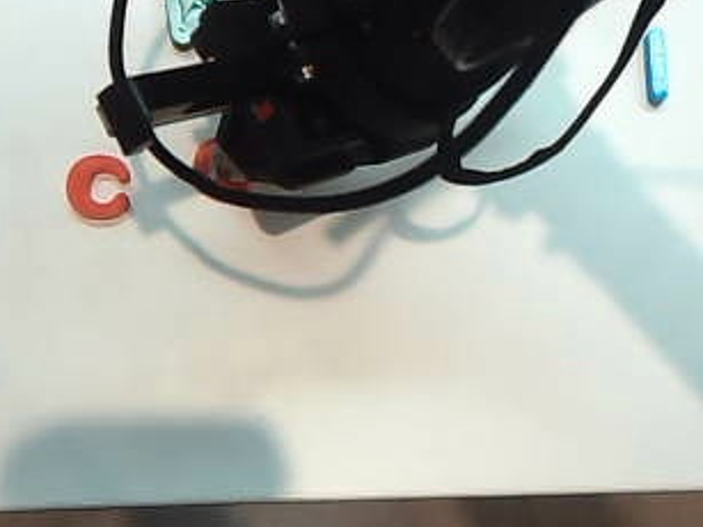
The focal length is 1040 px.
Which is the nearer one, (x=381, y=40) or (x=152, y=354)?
(x=381, y=40)

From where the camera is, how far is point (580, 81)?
0.42 m

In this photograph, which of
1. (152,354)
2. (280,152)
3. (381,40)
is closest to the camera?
(381,40)

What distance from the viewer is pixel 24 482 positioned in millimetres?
366

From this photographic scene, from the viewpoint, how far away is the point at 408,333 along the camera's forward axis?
1.277 ft

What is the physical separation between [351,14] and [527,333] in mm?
161

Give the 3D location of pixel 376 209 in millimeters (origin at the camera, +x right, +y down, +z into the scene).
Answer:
(10, -21, 400)

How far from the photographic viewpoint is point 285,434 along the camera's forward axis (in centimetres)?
37.7

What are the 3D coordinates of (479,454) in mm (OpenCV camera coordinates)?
(47, 71, 380)

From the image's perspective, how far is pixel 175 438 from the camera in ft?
1.22

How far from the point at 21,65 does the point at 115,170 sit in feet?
0.18

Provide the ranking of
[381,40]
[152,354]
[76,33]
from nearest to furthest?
[381,40] < [152,354] < [76,33]

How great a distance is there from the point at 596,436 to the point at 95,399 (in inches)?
7.21

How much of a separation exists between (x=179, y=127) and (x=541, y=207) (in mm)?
143

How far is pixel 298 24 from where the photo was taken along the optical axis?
29.1cm

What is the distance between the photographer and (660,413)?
1.278 ft

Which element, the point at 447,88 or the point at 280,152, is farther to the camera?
the point at 280,152

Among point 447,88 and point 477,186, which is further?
point 477,186

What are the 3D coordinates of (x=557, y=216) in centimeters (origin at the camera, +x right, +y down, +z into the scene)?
(8.1, -1.9, 40.6)

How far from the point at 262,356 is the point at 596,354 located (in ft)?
0.42

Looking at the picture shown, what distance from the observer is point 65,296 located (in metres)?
0.38

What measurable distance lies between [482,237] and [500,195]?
1.9 centimetres

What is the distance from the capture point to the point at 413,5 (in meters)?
0.27
